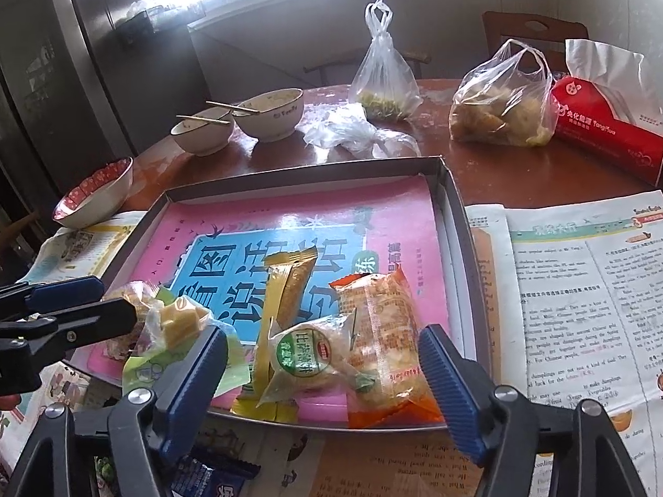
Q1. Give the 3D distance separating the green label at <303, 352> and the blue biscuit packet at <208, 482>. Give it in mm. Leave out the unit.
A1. 91

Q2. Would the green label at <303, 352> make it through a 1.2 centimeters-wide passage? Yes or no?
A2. No

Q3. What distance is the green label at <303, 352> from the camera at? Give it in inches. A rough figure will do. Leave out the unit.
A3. 6

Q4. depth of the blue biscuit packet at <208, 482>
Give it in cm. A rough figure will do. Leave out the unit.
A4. 12

